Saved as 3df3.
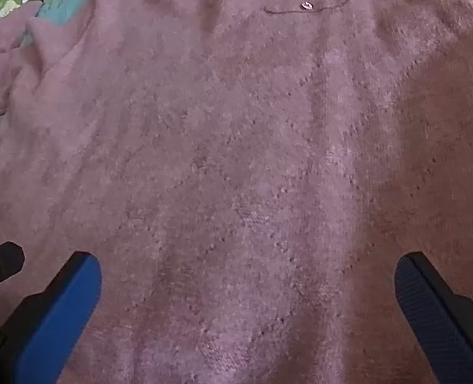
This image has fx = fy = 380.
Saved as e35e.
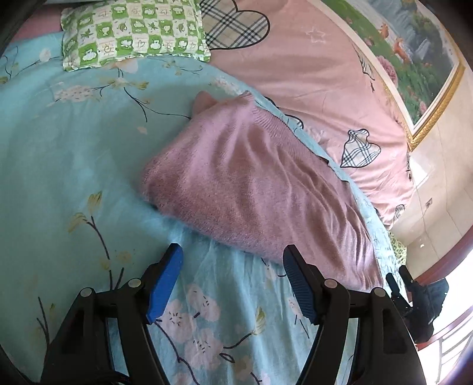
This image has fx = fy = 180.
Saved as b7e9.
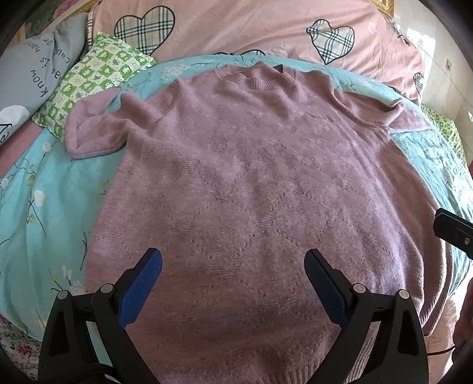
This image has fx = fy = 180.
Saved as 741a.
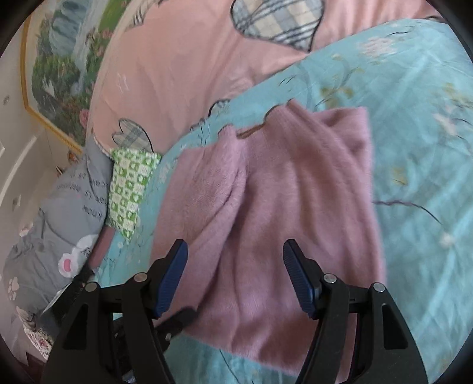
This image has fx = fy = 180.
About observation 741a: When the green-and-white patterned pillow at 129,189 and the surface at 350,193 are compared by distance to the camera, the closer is the surface at 350,193.
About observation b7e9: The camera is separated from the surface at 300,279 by 13.3 centimeters.
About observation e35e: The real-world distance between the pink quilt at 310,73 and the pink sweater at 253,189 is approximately 46.7 centimeters.
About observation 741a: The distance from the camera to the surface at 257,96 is 29.4 centimeters.
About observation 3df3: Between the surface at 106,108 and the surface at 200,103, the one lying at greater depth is the surface at 106,108.
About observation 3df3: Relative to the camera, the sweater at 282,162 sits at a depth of 21.2 centimeters.
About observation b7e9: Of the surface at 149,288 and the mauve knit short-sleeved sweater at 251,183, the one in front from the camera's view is the surface at 149,288.
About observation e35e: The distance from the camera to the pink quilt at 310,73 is 41.6 centimeters.
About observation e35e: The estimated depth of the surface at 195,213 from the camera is 14.5 centimeters.
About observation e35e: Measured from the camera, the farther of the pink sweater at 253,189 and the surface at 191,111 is the surface at 191,111.
